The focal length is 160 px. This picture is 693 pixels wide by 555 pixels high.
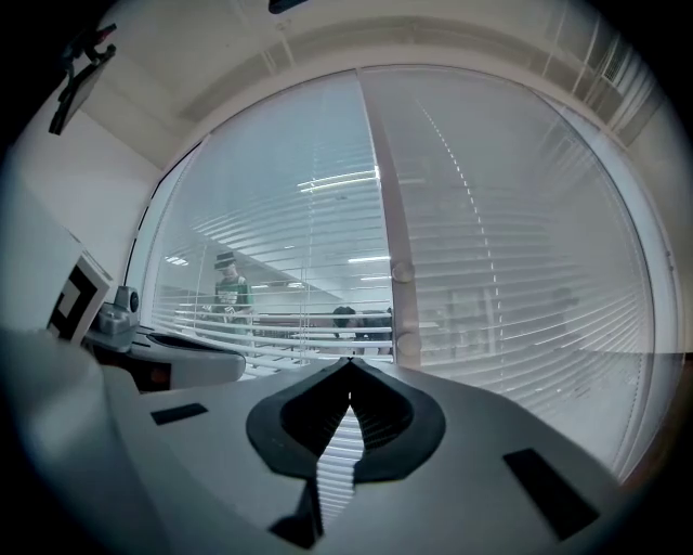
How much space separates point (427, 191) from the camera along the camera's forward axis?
0.851 ft

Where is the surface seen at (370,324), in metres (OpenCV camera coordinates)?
(0.034, 0.072, 0.233)

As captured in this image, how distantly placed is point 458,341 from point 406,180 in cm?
28.2

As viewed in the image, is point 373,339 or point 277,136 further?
point 277,136

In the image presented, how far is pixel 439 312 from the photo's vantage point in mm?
207

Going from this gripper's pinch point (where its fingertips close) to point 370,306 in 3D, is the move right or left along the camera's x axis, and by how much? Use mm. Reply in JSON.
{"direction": "right", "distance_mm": 42}

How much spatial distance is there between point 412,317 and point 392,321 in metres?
0.03

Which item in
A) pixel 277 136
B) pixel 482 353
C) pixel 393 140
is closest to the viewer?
pixel 482 353

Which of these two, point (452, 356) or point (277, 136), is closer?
point (452, 356)

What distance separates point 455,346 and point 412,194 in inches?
9.93

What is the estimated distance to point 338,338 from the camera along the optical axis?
24.1 centimetres

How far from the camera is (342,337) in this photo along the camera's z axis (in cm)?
24.0

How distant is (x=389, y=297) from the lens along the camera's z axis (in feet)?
0.77

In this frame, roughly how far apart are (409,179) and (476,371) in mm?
334

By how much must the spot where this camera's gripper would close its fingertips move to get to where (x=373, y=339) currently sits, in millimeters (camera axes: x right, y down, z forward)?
(44, 39, 119)

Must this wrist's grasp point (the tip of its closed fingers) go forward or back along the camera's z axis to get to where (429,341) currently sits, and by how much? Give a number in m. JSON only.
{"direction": "forward", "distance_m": 0.093}

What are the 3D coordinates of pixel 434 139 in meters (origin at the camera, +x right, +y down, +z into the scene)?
(0.206, -0.322, 0.291)

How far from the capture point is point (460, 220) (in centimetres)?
23.7

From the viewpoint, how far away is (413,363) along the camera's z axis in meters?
0.19

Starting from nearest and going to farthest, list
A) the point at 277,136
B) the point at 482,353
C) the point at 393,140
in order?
the point at 482,353
the point at 393,140
the point at 277,136

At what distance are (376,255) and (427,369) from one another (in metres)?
0.19

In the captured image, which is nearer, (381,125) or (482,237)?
(482,237)

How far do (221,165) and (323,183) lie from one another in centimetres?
53.4

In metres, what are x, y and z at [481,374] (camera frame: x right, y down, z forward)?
(0.188, 0.139, 0.170)

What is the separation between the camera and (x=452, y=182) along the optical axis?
0.26 m

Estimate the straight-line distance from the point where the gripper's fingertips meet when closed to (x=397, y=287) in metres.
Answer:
0.14

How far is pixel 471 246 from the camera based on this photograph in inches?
8.67
